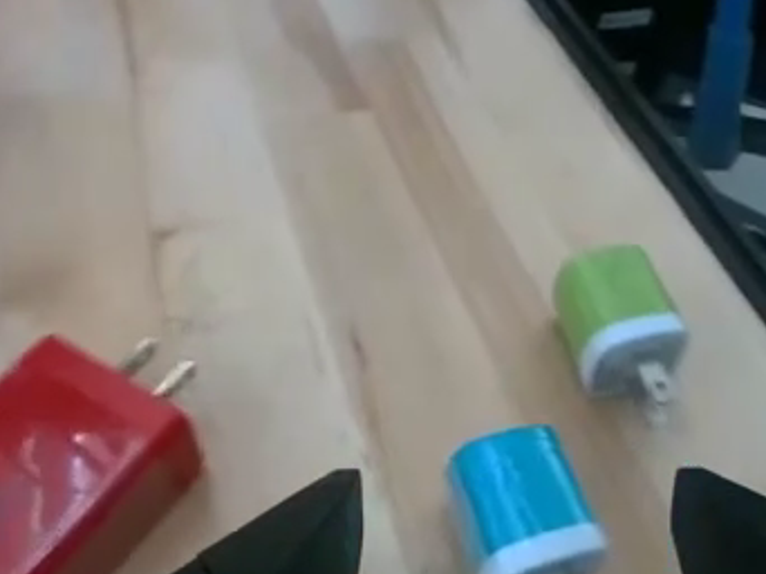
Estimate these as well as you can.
If the image is covered over from the bottom upward, is the red plug at (21,505) hidden before the green charger plug at (623,328)?
yes
If a level laser beam moves upward across the image from its bottom, which of the green charger plug at (623,328) or the red plug at (21,505) does it cross first?
the red plug
To bring the green charger plug at (623,328) to the middle of the view, should the image content be dragged right or left?
left
